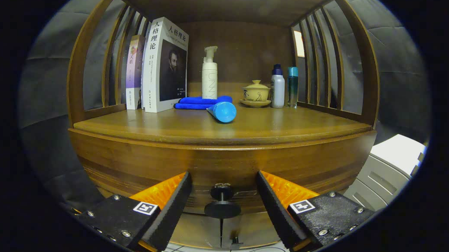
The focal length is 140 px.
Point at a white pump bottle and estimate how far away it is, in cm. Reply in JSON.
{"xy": [209, 74], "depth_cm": 36.9}
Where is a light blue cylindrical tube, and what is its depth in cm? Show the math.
Position in the image: (223, 112)
Endpoints: (215, 119), (232, 103)
Size in pixels = √((232 − 215)² + (119 − 103)²) = 23 px
Physical size ≈ 3.4 cm
Distance from the camera = focal length × physical size / size in pixels = 140 × 3.4 / 23 = 20.7 cm
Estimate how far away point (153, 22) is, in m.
0.243
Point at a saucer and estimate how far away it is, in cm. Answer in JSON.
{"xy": [256, 104], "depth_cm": 36.7}
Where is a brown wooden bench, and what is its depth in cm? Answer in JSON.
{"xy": [296, 125], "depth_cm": 18.3}
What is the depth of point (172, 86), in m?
0.343
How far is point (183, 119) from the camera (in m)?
0.223
